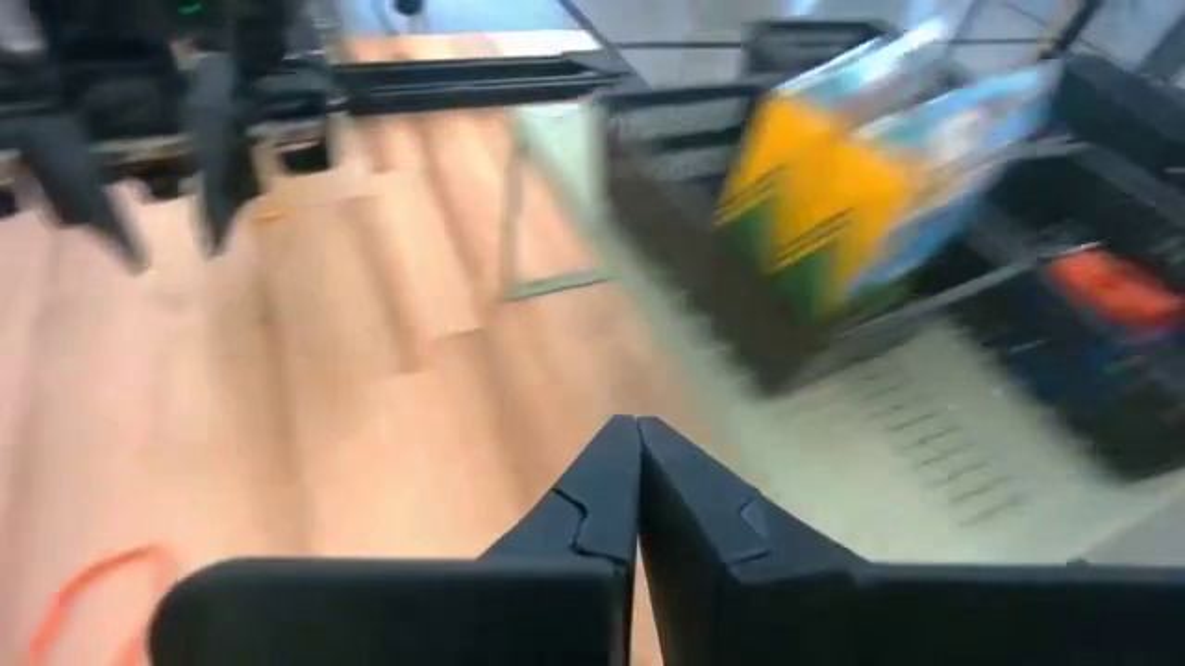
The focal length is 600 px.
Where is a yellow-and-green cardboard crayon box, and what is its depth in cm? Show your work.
Pixel: (817, 197)
Opposite edges: (735, 161), (879, 256)
Size in pixels = sqrt((879 - 735)^2 + (256 - 161)^2) = 173 px
Physical size ≈ 5.7 cm
Depth = focal length * physical size / size in pixels = 600 * 5.7 / 173 = 19.8 cm
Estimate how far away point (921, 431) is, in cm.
23.2
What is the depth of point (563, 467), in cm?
37.3
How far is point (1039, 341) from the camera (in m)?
0.238
